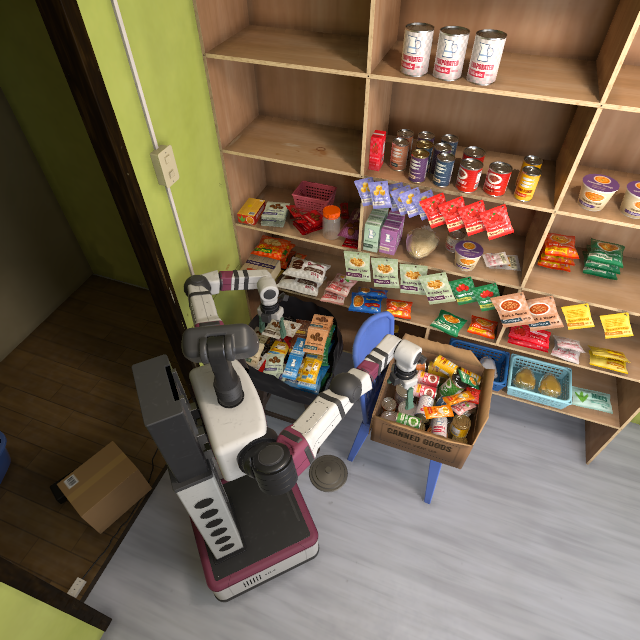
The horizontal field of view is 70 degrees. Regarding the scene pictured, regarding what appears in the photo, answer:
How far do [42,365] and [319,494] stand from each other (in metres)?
1.70

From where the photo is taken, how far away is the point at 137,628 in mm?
1708

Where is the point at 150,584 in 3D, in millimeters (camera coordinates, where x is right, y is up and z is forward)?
(-669, -1044, 1806)

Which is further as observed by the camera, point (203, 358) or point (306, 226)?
point (306, 226)

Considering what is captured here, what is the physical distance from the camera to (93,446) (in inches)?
86.89

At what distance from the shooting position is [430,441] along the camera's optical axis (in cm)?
162.9

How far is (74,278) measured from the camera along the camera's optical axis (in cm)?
291.1

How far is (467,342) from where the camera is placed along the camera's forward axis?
2.10 metres

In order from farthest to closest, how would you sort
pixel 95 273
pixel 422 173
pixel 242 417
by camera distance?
pixel 95 273, pixel 422 173, pixel 242 417

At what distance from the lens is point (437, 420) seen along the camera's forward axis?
1.65m

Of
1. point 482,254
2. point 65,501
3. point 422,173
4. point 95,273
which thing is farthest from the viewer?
point 95,273

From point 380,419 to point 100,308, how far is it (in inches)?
79.57

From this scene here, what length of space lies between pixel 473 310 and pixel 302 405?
3.210 ft

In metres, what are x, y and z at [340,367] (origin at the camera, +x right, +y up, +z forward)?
(0.113, -0.261, 2.512)

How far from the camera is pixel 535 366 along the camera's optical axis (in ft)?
6.86

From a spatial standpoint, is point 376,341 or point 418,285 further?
point 376,341

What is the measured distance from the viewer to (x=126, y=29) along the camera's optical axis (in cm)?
109.3

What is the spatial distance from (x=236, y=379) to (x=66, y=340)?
2008mm

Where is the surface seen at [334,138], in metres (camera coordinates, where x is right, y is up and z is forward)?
(0.052, 0.654, 1.649)

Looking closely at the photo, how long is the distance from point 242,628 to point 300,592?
24.3cm

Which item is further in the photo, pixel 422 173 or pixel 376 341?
pixel 376 341

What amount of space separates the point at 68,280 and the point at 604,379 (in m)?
3.01

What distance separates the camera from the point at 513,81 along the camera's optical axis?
1207 mm
